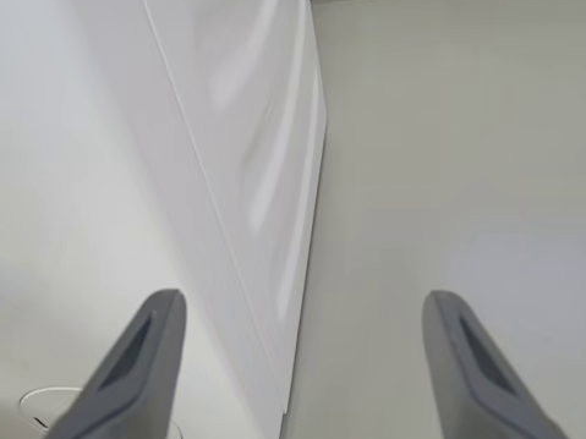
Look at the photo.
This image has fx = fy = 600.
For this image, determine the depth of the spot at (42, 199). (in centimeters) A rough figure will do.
approximately 23 centimeters
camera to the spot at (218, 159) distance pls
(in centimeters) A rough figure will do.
approximately 31 centimeters
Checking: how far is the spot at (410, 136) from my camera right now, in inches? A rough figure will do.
approximately 26 inches
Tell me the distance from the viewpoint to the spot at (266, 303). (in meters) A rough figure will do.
approximately 0.40 meters
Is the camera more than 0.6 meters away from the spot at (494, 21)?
yes
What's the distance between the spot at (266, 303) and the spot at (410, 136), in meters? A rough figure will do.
approximately 0.33 meters
